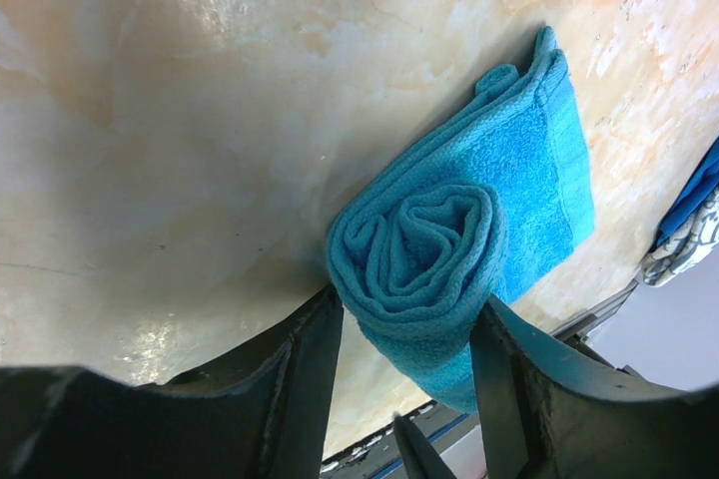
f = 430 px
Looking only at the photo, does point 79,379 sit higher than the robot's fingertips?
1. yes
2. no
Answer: 2.
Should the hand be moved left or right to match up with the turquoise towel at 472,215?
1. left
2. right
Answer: 2.
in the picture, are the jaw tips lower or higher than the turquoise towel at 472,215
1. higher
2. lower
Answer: 2.
